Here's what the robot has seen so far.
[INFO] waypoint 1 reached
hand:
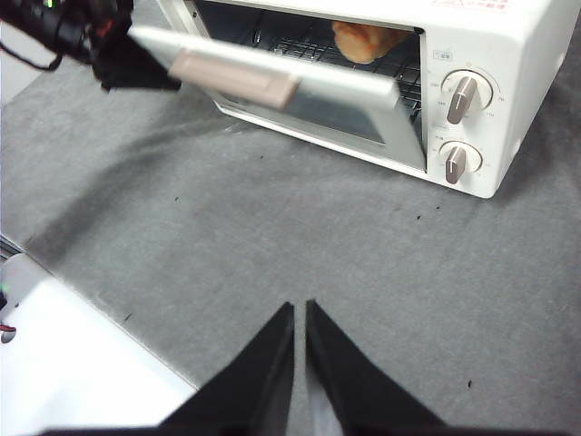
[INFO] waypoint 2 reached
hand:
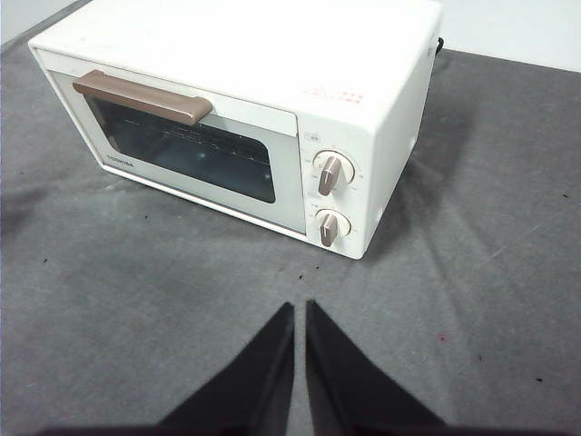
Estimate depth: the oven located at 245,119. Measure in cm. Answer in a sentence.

The depth at the oven located at 245,119 is 35.0 cm.

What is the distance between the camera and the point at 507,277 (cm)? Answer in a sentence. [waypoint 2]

The camera is separated from the point at 507,277 by 43.8 cm.

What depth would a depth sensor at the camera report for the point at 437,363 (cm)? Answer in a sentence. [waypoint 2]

The distance from the camera to the point at 437,363 is 38.7 cm.

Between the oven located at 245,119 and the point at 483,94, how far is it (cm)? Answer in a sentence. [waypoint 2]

Going straight from the point at 483,94 to the oven located at 245,119 covers 44.6 cm.

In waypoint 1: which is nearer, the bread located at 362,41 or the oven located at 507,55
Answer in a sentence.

Between the bread located at 362,41 and the oven located at 507,55, the lens is nearest to the oven.

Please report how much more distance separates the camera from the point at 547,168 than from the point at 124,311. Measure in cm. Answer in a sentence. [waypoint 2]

Measured from the camera, the point at 547,168 sits behind the point at 124,311 by 9.0 cm.

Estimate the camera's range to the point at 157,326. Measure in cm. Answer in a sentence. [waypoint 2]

The point at 157,326 is at a depth of 42.9 cm.

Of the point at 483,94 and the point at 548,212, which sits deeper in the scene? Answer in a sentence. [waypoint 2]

Of the point at 483,94 and the point at 548,212, the one sitting further away is the point at 483,94.

